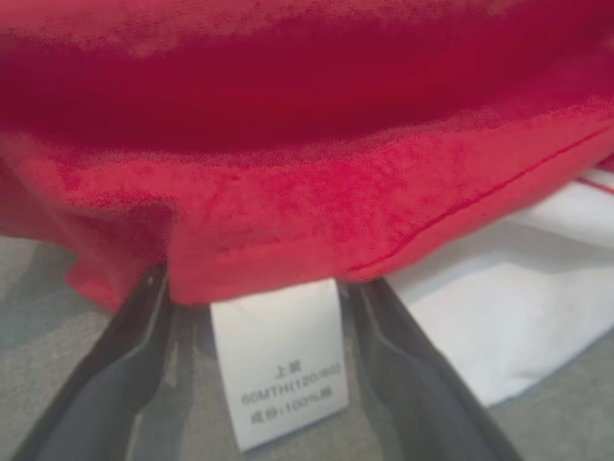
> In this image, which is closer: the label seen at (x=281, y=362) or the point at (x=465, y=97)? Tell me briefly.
It's the label seen at (x=281, y=362).
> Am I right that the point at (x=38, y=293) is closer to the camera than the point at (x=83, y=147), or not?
nope
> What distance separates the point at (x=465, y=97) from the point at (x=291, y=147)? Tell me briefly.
Close to 4.5cm.
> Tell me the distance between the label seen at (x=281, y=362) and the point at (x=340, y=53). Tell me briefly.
I'd say 6.3cm.
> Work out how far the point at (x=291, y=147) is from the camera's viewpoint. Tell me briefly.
That's 10.2cm.
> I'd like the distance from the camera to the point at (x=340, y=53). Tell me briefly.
The camera is 8.8cm from the point at (x=340, y=53).
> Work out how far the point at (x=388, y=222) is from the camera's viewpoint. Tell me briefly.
About 9.7cm.
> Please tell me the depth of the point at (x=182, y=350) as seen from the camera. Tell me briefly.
It's 10.6cm away.
